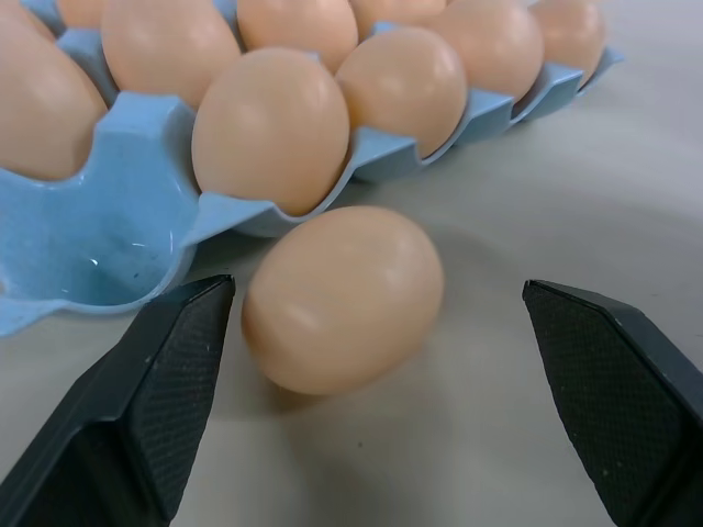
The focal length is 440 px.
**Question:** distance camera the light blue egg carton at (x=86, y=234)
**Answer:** 12.0 centimeters

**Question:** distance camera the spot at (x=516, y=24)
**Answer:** 15.7 centimeters

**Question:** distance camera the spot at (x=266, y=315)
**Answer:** 9.2 centimeters

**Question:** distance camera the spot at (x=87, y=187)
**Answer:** 12.1 centimeters

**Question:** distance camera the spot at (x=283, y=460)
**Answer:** 9.7 centimeters

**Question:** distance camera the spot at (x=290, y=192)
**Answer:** 11.6 centimeters

